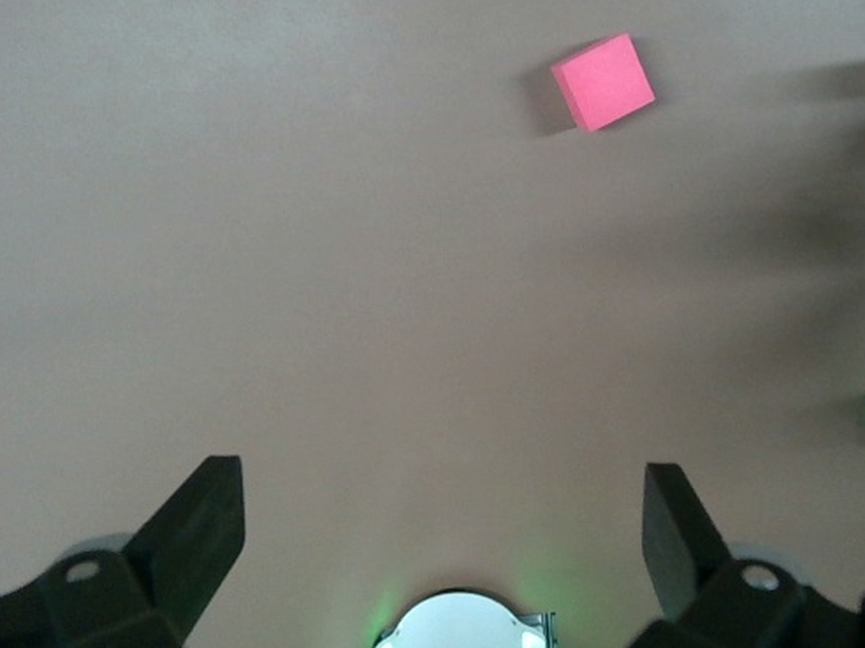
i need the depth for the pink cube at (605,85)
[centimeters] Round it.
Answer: 55 cm
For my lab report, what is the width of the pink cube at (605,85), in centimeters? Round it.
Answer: 6 cm
